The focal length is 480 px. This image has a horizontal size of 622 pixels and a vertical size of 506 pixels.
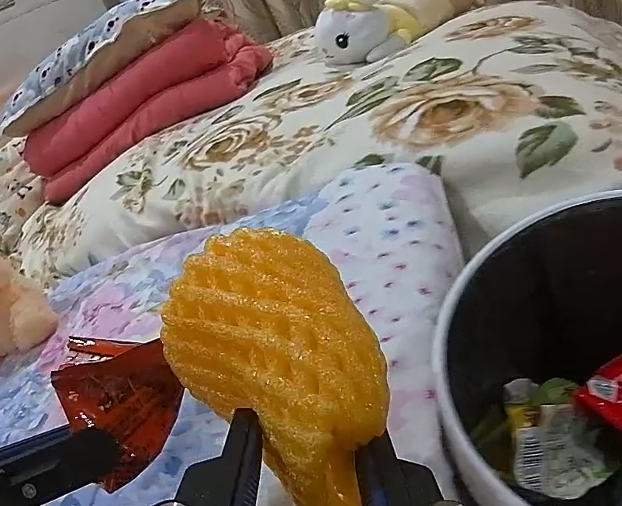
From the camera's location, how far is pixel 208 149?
2.251 ft

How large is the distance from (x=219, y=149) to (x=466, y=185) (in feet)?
1.252

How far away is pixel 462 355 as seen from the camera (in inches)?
7.77

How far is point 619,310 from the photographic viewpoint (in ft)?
0.789

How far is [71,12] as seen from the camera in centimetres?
161.8

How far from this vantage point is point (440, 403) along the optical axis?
16.8 centimetres

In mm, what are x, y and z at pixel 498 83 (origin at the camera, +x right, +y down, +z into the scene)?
(198, -184, 459)

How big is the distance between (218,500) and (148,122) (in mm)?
972

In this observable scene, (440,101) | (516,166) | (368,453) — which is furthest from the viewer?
(440,101)

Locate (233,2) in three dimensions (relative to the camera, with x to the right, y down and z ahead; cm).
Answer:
(-27.6, -91.5, 155.2)

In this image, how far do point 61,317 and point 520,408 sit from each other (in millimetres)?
513

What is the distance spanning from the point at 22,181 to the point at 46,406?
1061mm

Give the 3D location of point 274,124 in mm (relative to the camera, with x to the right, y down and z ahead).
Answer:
(-52, -185, 668)

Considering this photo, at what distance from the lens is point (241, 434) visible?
0.099m

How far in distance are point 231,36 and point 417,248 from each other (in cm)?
95.8

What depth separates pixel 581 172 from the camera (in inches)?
14.31

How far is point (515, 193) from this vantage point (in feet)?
1.326

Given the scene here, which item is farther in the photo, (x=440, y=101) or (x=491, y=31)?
(x=491, y=31)

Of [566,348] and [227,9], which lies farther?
[227,9]

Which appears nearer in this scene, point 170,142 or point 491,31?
point 491,31

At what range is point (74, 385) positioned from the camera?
158 millimetres

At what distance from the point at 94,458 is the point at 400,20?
843 mm

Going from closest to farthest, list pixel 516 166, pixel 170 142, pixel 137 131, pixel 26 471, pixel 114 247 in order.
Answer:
pixel 26 471 < pixel 516 166 < pixel 114 247 < pixel 170 142 < pixel 137 131
